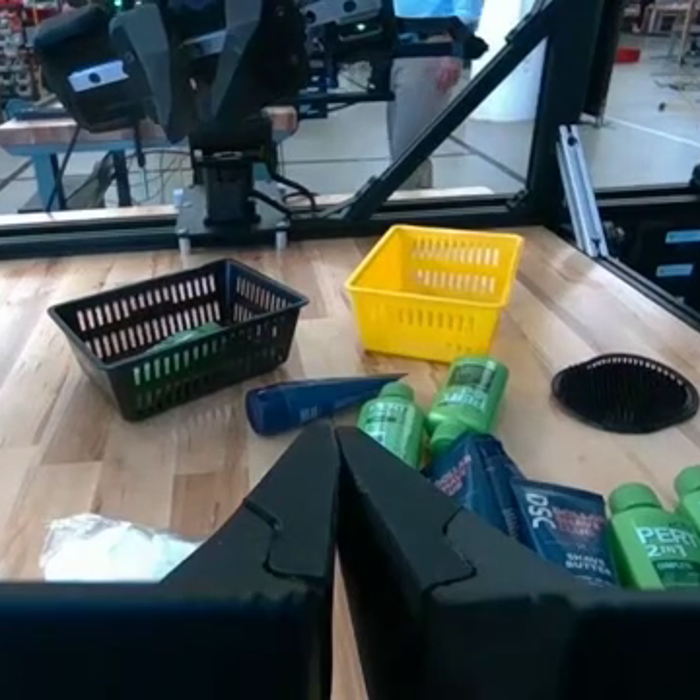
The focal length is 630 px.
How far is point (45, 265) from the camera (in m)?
0.687
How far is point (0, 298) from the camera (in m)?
0.608
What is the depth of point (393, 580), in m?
0.070
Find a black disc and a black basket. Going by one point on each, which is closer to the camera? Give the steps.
Black disc: at (619, 391), depth ≈ 41.4 cm
Black basket: at (117, 321), depth ≈ 47.5 cm
Depths: 41.4 < 47.5
Answer: black disc
